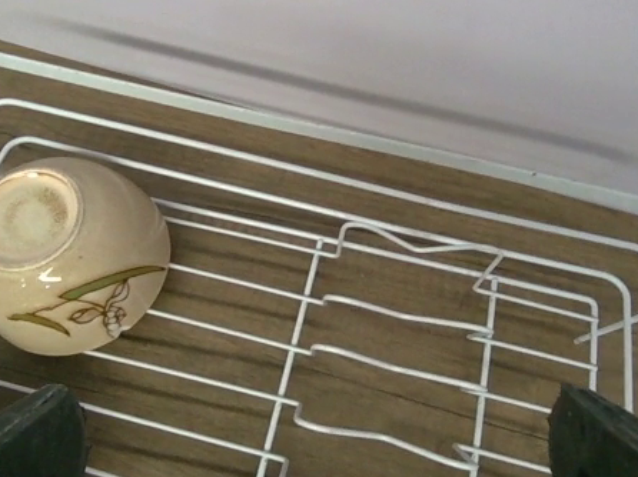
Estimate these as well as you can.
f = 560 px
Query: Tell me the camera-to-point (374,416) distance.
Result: Approximately 0.330 m.
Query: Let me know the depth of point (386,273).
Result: Approximately 0.367 m.
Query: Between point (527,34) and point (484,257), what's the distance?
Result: Approximately 0.150 m.
